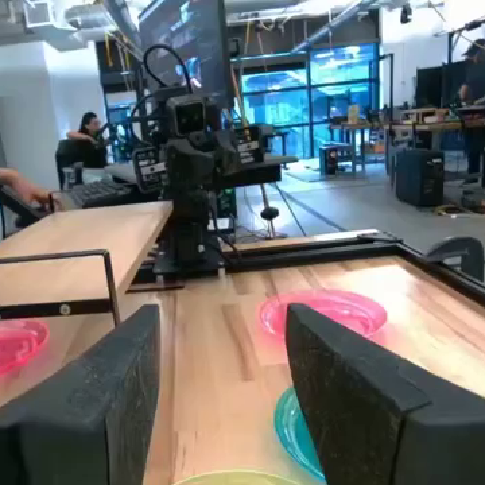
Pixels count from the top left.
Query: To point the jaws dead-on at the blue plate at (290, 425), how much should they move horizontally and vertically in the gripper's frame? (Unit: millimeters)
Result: You'd move 76 mm to the right and 216 mm down.
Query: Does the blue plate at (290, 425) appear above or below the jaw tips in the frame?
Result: In the frame, the blue plate at (290, 425) is below the jaw tips.
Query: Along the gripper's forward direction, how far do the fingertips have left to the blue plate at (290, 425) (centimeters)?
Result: Around 19.4 cm forward.
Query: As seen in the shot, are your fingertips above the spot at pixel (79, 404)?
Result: Yes.
